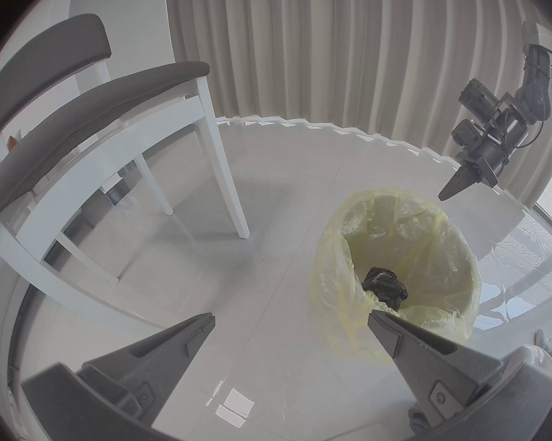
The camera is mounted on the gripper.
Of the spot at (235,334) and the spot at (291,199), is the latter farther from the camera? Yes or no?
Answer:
Yes
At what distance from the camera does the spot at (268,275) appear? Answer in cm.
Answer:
44
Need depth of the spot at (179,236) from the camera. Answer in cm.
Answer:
57
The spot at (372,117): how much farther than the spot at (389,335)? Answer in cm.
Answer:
90
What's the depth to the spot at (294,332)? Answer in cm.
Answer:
34
